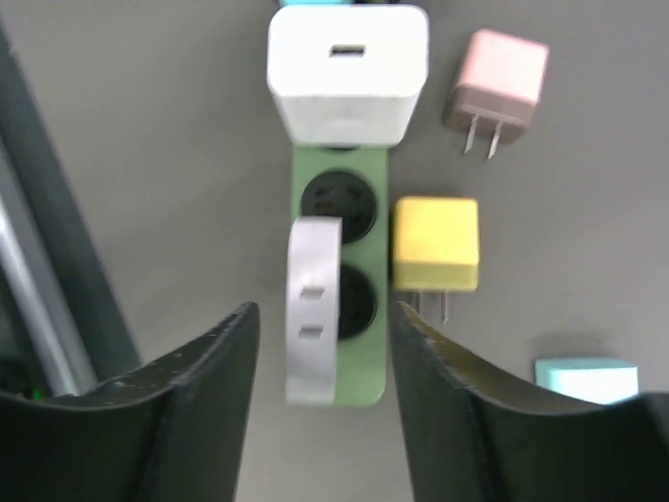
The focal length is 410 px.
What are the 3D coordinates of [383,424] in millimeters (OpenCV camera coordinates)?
(26, 90, 217)

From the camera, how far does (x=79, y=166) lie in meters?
0.227

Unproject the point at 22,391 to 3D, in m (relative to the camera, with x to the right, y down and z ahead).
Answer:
(-0.161, 0.071, 0.209)

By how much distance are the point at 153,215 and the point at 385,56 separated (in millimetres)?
152

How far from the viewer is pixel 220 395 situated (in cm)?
9.0

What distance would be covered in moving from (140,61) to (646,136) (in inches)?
11.34

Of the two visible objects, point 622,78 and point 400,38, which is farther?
point 622,78

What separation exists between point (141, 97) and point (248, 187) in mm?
80

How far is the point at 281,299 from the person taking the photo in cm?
22.2

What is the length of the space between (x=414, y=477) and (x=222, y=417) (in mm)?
49

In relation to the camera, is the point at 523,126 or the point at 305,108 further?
the point at 523,126

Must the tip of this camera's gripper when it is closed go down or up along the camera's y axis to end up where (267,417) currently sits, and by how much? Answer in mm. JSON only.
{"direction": "down", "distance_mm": 67}

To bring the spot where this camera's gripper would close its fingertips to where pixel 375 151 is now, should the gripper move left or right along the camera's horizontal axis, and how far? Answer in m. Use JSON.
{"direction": "right", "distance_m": 0.023}

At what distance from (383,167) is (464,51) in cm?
9.6

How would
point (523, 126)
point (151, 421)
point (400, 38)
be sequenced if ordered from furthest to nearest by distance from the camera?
point (523, 126)
point (400, 38)
point (151, 421)

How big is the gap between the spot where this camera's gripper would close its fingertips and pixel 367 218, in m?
0.059

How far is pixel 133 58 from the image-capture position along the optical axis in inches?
9.09

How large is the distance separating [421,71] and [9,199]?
0.785 feet

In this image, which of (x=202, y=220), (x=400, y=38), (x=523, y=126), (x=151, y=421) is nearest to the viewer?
(x=151, y=421)

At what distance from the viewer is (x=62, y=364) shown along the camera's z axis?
0.731 feet

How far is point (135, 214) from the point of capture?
22.5 cm

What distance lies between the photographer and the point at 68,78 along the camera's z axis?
0.756ft

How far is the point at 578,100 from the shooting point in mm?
228

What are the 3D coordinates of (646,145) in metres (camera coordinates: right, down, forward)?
(0.174, -0.061, 0.226)

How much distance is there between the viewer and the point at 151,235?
0.225 meters

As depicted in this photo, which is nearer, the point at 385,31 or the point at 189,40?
the point at 385,31

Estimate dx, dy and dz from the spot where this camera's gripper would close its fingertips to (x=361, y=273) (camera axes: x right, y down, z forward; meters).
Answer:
(0.016, -0.012, 0.038)
